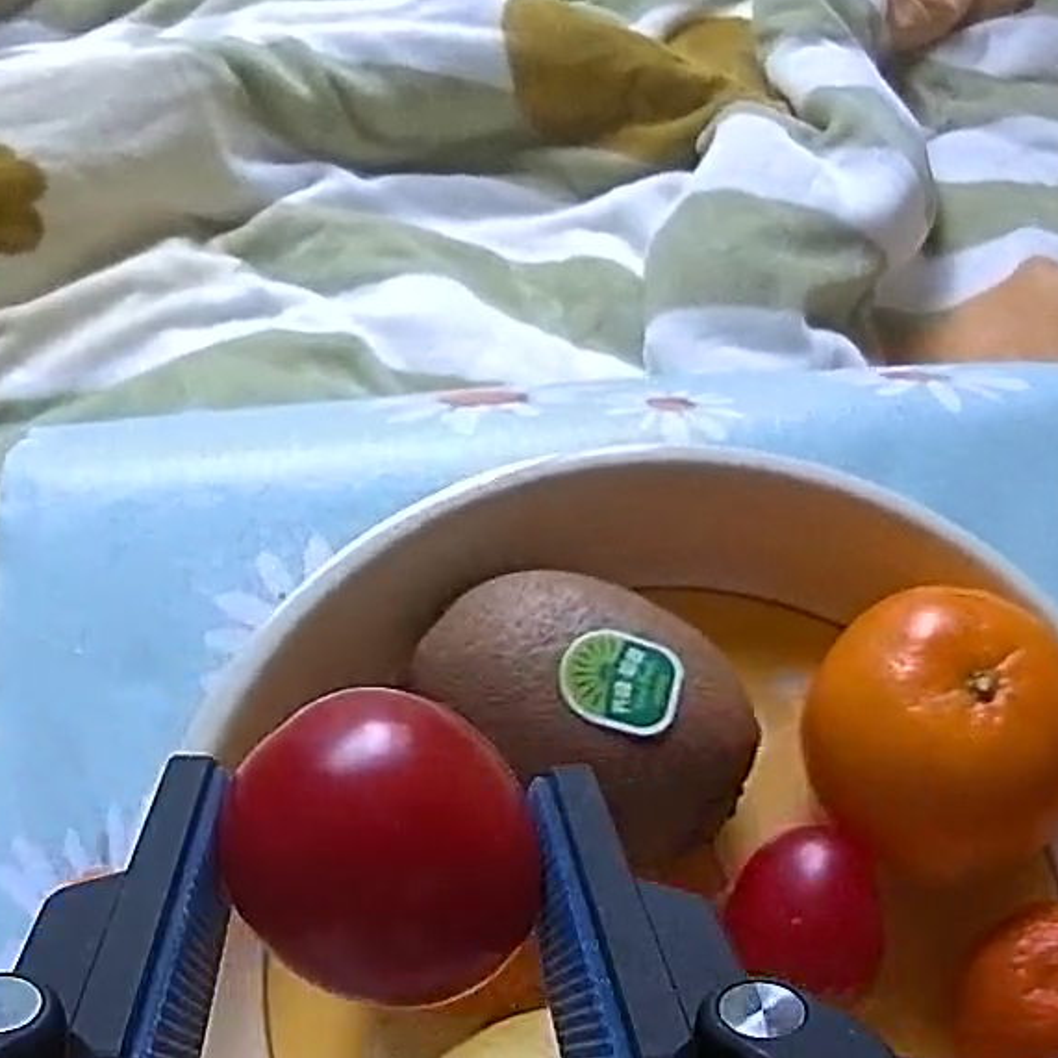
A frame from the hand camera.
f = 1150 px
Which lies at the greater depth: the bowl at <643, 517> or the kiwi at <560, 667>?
The bowl, I'd say.
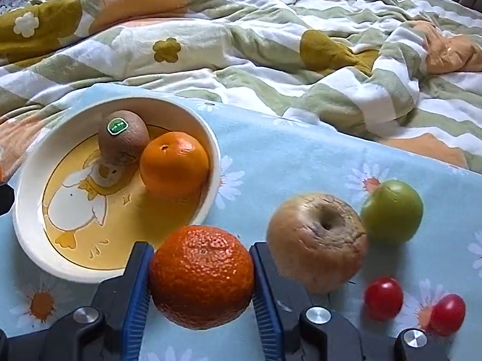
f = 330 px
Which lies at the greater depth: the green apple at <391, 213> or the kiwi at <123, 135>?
The kiwi, I'd say.
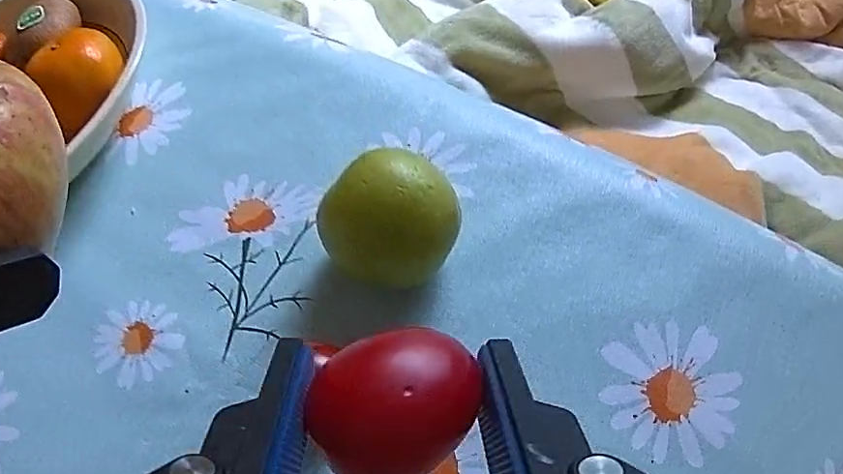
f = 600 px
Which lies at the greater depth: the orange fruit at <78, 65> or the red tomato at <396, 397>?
The orange fruit, I'd say.
